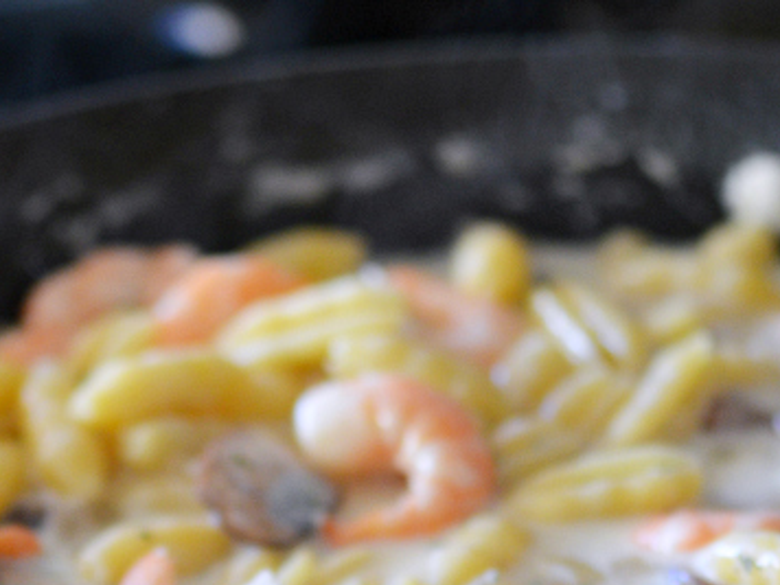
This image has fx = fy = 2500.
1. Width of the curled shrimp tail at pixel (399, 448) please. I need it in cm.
about 3.5 centimeters
